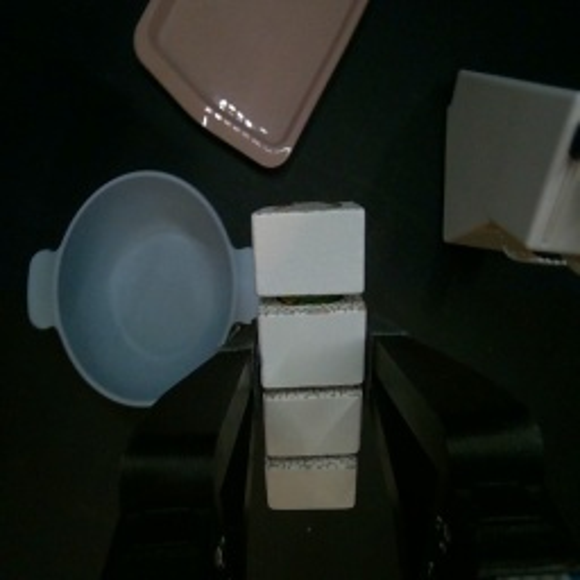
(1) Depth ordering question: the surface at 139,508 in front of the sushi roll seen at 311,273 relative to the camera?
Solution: Yes
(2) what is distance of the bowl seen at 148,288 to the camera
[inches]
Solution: 10.9 in
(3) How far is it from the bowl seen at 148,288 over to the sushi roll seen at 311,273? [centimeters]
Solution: 20.5 cm
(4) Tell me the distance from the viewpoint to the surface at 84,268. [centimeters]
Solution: 25.1 cm
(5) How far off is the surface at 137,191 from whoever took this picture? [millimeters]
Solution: 251 mm
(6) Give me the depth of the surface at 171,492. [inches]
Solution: 2.7 in
